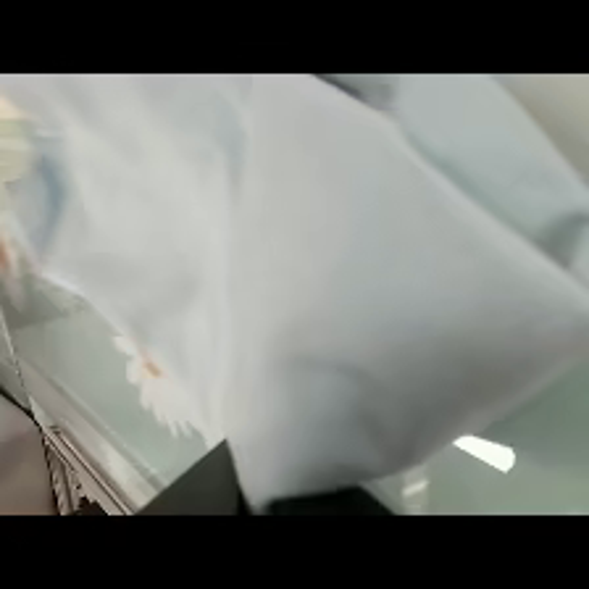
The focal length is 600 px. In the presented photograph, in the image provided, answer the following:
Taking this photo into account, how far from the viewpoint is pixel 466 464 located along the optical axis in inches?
8.04

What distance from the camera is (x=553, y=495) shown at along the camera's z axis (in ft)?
0.600

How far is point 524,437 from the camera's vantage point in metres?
0.184

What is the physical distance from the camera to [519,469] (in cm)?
18.9

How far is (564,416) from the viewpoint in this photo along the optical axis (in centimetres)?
17.2

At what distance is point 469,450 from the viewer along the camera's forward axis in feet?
0.662

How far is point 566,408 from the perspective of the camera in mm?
171

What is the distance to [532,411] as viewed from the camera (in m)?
0.180
